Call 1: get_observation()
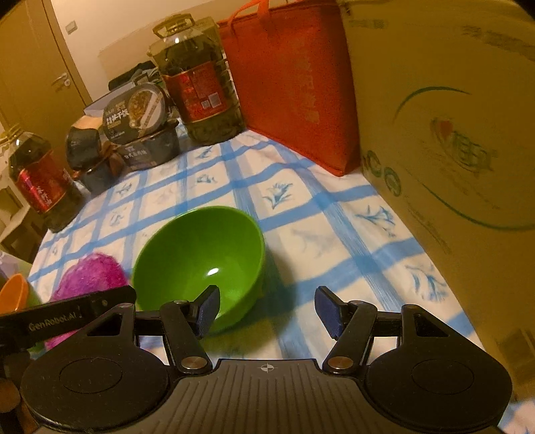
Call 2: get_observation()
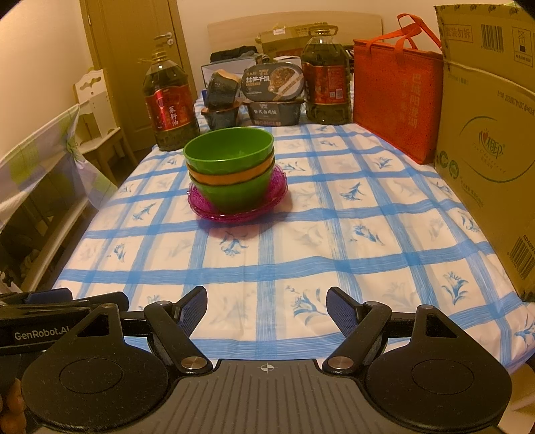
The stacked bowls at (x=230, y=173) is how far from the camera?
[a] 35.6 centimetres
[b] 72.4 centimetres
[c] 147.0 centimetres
a
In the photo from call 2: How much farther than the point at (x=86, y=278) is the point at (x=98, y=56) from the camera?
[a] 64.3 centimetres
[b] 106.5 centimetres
b
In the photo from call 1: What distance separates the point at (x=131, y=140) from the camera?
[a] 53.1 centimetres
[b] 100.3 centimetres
a
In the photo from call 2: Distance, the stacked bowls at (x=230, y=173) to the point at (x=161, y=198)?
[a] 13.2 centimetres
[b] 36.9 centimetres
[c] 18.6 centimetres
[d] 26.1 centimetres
d
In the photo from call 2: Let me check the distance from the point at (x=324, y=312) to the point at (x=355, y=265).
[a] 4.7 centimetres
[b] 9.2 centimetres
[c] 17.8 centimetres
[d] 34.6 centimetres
b
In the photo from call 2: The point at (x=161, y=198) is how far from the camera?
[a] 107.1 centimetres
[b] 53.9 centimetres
b
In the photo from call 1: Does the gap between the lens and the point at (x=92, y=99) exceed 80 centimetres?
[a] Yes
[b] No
a
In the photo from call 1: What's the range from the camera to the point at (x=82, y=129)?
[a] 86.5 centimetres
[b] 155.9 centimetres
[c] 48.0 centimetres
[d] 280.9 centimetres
c
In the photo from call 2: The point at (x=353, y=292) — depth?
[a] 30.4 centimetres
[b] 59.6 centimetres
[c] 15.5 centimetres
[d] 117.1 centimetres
a
